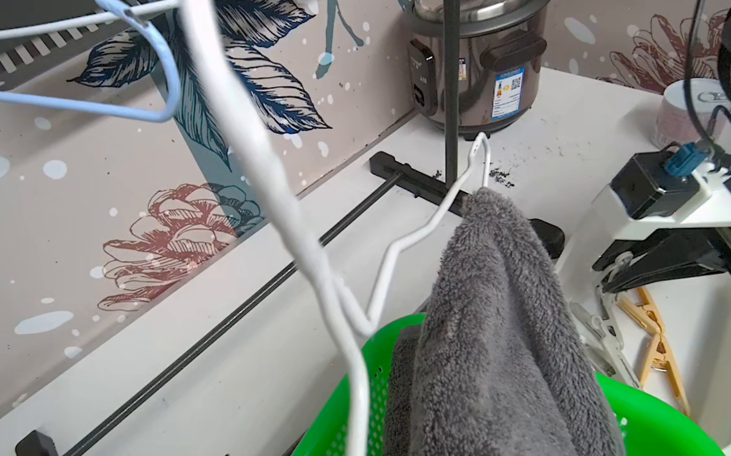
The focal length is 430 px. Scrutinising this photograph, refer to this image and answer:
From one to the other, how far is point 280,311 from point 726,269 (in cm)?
43.5

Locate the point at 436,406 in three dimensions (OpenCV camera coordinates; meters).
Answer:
(0.031, 0.073, 0.184)

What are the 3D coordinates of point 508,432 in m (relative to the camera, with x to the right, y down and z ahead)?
(0.056, 0.076, 0.168)

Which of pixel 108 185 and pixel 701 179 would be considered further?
pixel 108 185

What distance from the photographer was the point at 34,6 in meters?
0.306

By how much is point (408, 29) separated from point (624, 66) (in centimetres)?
40.4

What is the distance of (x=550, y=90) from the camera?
2.580ft

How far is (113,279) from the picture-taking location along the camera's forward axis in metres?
0.585

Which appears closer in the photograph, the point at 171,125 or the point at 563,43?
the point at 171,125

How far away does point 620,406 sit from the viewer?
0.312 meters

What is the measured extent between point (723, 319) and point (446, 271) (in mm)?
371

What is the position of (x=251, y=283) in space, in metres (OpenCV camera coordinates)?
(-0.161, 0.074, 0.591)

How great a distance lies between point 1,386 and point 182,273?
0.886ft

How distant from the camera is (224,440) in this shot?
43.6cm

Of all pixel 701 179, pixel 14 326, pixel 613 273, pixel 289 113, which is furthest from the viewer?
pixel 289 113

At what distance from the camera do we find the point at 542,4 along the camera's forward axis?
60.8 cm

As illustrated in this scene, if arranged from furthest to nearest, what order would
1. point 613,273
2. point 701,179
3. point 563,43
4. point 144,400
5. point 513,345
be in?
point 563,43
point 144,400
point 613,273
point 701,179
point 513,345

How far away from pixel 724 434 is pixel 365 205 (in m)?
0.449

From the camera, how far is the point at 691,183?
11.29 inches

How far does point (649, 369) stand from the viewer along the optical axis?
0.407 metres

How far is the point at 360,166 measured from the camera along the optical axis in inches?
29.01

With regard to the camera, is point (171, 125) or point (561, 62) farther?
point (561, 62)

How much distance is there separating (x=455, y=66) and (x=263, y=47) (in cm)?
28.0
